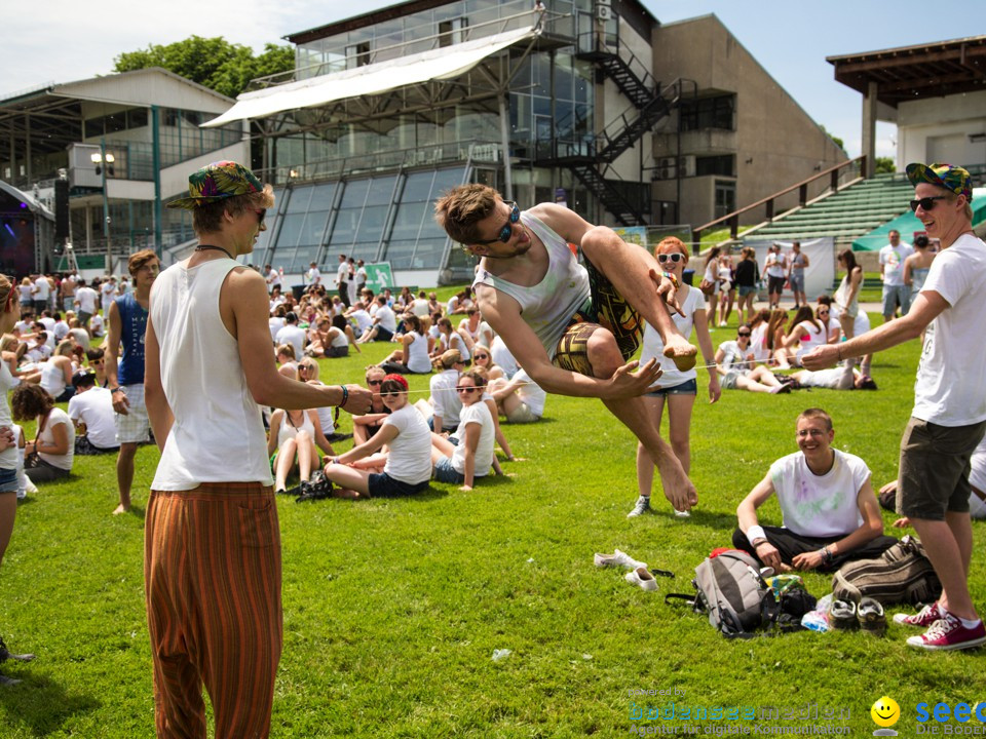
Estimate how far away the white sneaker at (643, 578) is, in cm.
601.2
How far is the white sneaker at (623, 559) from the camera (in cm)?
635.5
